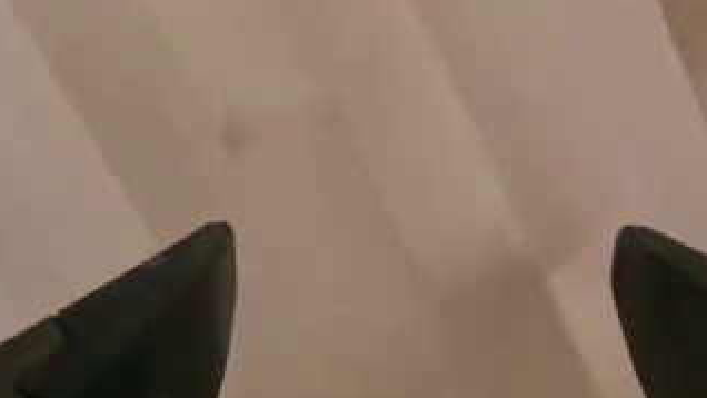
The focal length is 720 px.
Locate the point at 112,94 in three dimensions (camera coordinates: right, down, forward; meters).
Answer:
(-0.097, -0.042, 0.289)

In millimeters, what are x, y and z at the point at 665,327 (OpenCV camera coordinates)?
(42, 17, 96)

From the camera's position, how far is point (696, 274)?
0.287ft

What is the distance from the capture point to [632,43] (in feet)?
0.962

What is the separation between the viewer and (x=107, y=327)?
0.072m

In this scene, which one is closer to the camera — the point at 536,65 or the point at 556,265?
the point at 536,65

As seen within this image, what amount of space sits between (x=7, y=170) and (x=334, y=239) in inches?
5.38

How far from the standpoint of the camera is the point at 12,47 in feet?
0.925

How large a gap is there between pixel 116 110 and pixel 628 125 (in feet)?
0.701

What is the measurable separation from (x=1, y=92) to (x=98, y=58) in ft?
0.136

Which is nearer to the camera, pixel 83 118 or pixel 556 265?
pixel 83 118

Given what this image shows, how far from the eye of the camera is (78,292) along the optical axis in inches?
12.19

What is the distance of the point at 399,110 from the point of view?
0.296m

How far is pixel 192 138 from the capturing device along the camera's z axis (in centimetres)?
29.5

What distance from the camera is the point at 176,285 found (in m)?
0.082

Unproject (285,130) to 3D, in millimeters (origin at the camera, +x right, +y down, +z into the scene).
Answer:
(-28, -29, 296)

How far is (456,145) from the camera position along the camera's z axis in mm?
302

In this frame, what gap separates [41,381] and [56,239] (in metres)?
0.259

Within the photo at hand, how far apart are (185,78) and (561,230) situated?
0.565 feet

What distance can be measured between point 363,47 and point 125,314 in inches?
8.94

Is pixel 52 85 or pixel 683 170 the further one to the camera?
pixel 683 170
